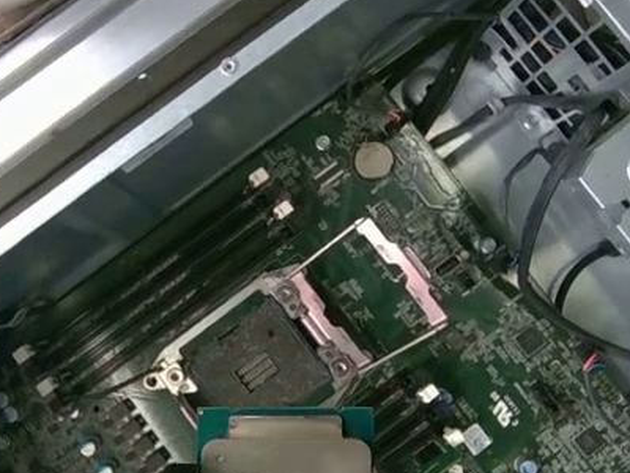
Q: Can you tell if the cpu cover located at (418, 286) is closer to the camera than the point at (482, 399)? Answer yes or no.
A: Yes.
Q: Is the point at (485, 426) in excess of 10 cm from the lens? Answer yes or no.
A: Yes.
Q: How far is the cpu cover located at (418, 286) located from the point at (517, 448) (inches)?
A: 4.4 in.
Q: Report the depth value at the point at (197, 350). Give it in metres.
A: 0.316 m.
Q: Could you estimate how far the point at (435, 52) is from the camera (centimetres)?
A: 35.8 cm.
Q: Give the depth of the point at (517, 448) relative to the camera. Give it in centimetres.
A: 32.7 cm.
